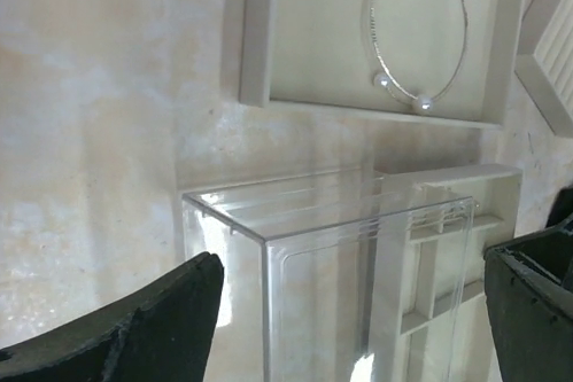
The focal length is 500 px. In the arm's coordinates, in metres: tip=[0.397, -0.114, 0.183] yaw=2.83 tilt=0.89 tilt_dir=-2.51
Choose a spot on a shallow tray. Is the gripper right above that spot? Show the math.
Shallow tray: pixel (253, 17)
Going straight down, the gripper lands at: (176, 188)
Gap right in the image: about 0.045 m
Gap up in the image: about 0.096 m
Image right, in the arm's axes = (cos(yaw), sin(yaw)) = (cos(2.83), sin(2.83)) = (-0.952, 0.307)
Image up, in the arm's axes = (-sin(yaw), cos(yaw)) = (-0.307, -0.952)
Move = gap right * image right + gap up * image up = 0.045 * (-0.952, 0.307) + 0.096 * (-0.307, -0.952) = (-0.072, -0.078) m
Target = tip + move = (0.397, -0.114) + (-0.072, -0.078) = (0.325, -0.192) m
Distance to move = sqrt((-0.072)^2 + (-0.078)^2) = 0.106 m
Lined up (within 0.02 m)? 0.106 >= 0.02, so no
